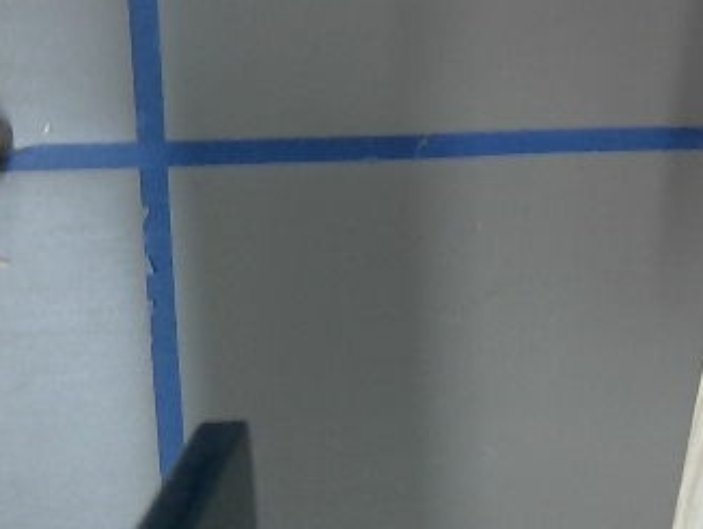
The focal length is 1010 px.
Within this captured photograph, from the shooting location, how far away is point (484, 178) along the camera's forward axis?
1.266 ft

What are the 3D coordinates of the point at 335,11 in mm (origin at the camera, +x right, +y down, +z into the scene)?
(-6, -91, 361)

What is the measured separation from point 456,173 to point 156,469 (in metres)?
0.17

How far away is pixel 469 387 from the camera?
41.5 cm

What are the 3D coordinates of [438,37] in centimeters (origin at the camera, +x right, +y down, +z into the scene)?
(3.2, -8.3, 36.7)

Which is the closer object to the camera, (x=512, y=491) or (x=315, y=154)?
(x=315, y=154)

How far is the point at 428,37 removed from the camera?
36.7cm

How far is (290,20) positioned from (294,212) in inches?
2.81

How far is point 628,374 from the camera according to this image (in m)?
0.42

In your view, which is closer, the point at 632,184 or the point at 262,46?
the point at 262,46

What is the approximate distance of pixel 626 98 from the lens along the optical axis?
37.9 cm

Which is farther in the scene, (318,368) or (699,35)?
(318,368)

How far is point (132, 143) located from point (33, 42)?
0.05m

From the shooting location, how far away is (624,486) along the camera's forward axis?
0.44 meters

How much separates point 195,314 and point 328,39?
0.379ft

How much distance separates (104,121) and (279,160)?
6.2 cm

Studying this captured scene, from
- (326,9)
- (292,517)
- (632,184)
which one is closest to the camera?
(326,9)

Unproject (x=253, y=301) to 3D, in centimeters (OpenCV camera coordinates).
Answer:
(-3.7, 1.4, 39.5)

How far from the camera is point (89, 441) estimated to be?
409mm

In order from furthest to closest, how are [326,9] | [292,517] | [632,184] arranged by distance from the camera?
[292,517] → [632,184] → [326,9]

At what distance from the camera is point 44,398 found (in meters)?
0.40

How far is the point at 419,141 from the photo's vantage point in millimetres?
379

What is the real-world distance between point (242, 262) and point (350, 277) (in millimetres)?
41
